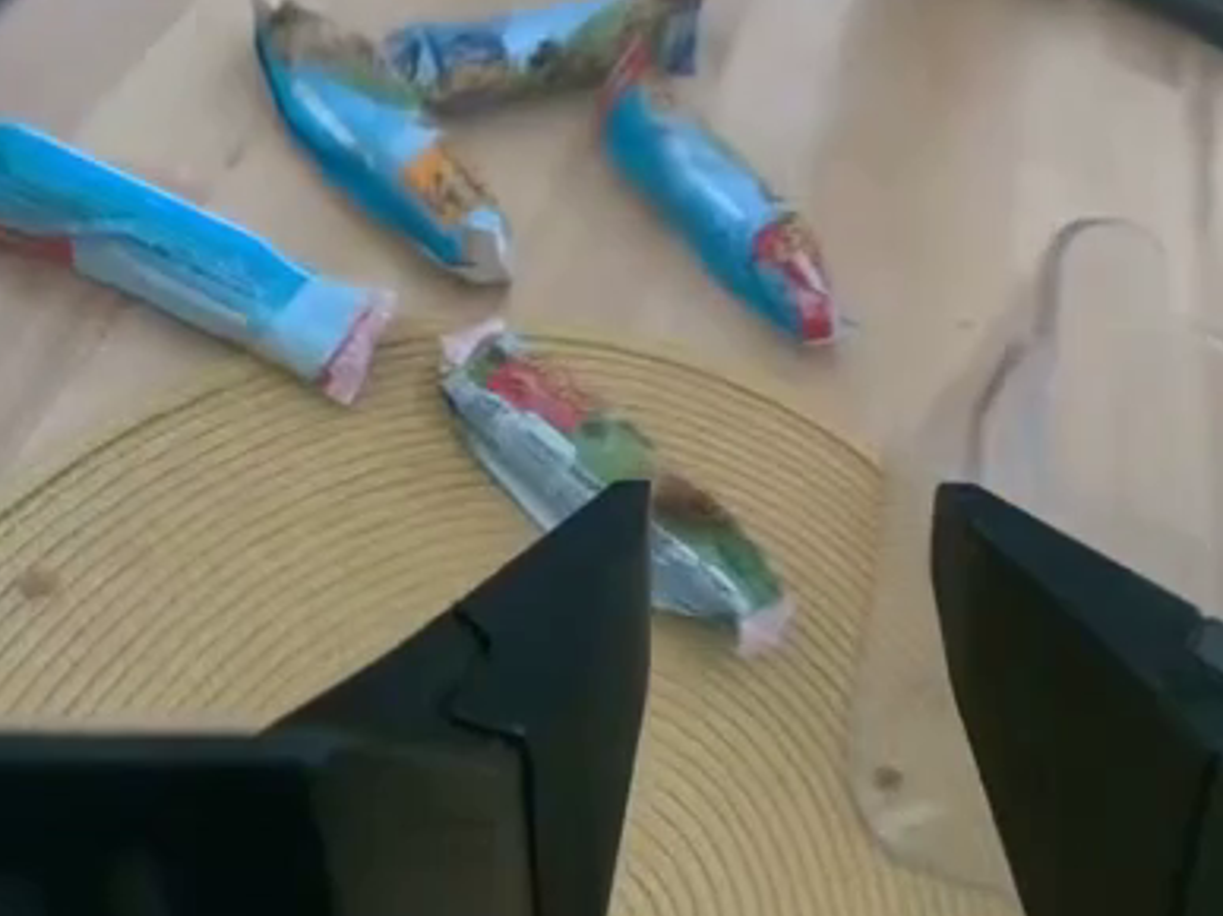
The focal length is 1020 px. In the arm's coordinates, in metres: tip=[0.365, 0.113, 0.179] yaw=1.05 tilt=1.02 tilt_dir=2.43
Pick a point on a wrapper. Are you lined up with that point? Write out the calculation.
Wrapper: at (52, 203)
Going straight down, the gripper lands at: (510, 865)
Offset right in the picture ≈ -0.147 m
Offset up in the picture ≈ 0.148 m
Picture right, in the arm's axes = (cos(yaw), sin(yaw)) = (cos(1.05), sin(1.05)) = (0.498, 0.867)
Picture up, in the arm's axes = (-sin(yaw), cos(yaw)) = (-0.867, 0.498)
Move = offset right × picture right + offset up × picture up = -0.147 × (0.498, 0.867) + 0.148 × (-0.867, 0.498) = (-0.202, -0.054) m
Target = tip + move = (0.365, 0.113) + (-0.202, -0.054) = (0.163, 0.059) m
Distance to move = √((-0.202)² + (-0.054)²) = 0.209 m
Lined up (within 0.02 m)? 0.209 ≥ 0.02, so no
